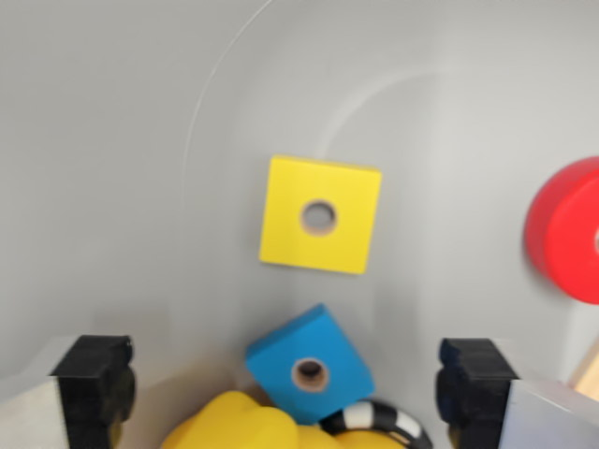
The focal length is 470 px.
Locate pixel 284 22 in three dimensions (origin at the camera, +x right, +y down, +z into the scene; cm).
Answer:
(-0.6, -6.0, 14.1)

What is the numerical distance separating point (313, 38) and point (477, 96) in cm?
5.5

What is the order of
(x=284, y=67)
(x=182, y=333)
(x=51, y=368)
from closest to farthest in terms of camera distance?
(x=51, y=368)
(x=284, y=67)
(x=182, y=333)

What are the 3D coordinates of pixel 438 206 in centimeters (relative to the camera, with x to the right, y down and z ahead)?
(4.5, -0.7, 16.1)

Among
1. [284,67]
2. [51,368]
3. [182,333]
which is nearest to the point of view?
[51,368]

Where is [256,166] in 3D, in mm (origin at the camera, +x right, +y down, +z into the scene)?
(-16, -19, 152)

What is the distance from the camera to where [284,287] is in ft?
0.542

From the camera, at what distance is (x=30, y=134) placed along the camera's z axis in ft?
0.478

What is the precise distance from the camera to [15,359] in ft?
0.539

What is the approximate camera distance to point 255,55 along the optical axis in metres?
0.144

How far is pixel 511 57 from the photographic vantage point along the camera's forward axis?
149 millimetres

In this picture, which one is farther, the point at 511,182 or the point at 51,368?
the point at 511,182

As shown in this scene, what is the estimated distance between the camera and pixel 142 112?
14.6 centimetres

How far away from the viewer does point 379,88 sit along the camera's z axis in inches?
5.87

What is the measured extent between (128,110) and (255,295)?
72 mm

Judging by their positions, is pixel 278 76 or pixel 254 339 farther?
pixel 254 339

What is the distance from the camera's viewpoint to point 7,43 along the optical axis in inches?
5.45

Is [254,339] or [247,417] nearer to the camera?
[247,417]

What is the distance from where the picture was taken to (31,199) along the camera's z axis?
0.151m

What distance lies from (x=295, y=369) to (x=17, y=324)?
95 mm

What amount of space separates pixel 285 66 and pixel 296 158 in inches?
1.10

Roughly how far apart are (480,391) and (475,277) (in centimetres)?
8.0

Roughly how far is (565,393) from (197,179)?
0.375ft
